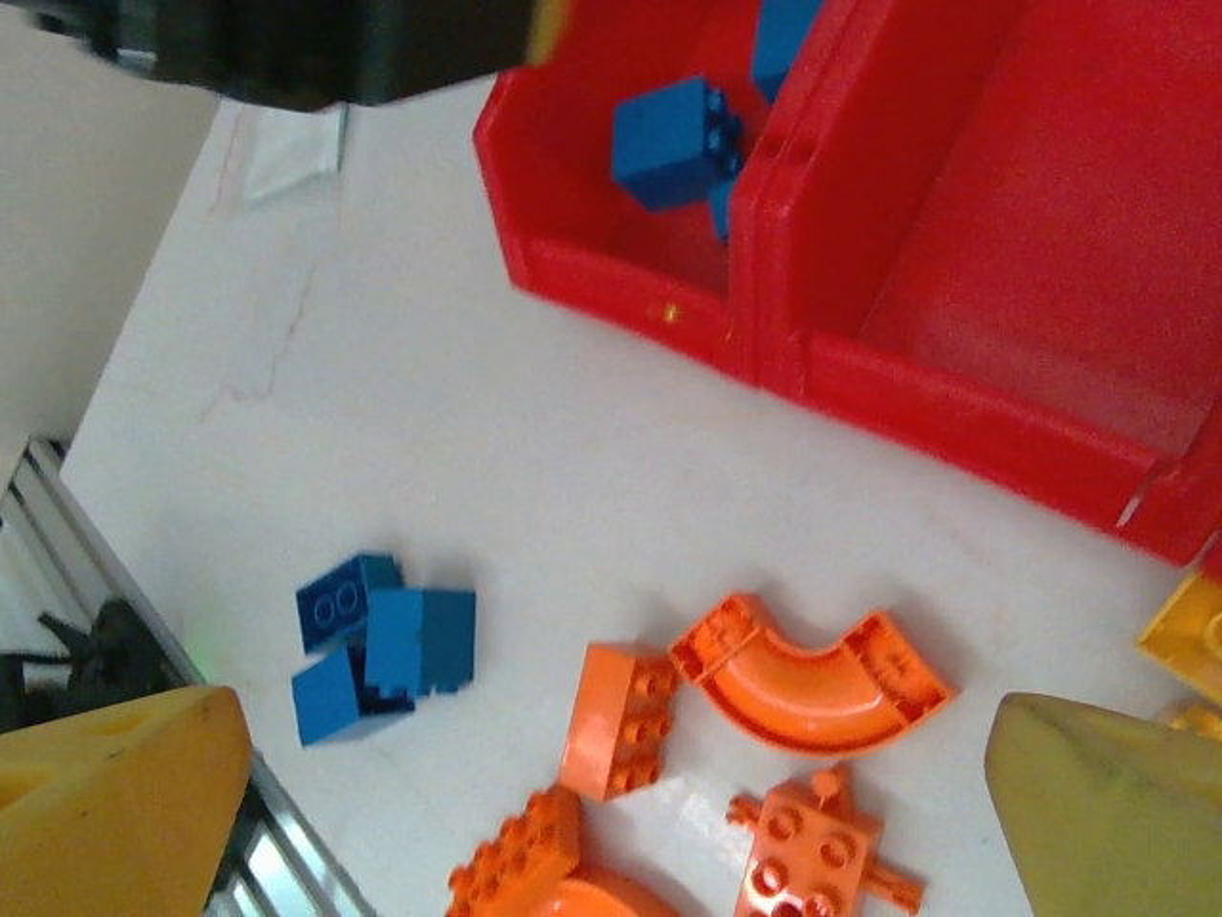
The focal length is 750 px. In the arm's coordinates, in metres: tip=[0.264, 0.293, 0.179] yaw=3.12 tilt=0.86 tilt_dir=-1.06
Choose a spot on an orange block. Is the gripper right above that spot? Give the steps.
Orange block: pixel (621, 717)
Where the gripper would land: (877, 683)
Error right in the image ≈ -0.079 m
Error up in the image ≈ -0.012 m
Image right, in the arm's axes = (cos(yaw), sin(yaw)) = (cos(3.12), sin(3.12)) = (-1.000, 0.022)
Image up, in the arm's axes = (-sin(yaw), cos(yaw)) = (-0.022, -1.000)
Move = error right × image right + error up × image up = -0.079 × (-1.000, 0.022) + (-0.012) × (-0.022, -1.000) = (0.079, 0.010) m
New position = tip + move = (0.264, 0.293) + (0.079, 0.010) = (0.343, 0.303) m
Length of the move = √(0.079² + 0.010²) = 0.080 m
Lined up (within 0.02 m)? 0.080 ≥ 0.02, so no
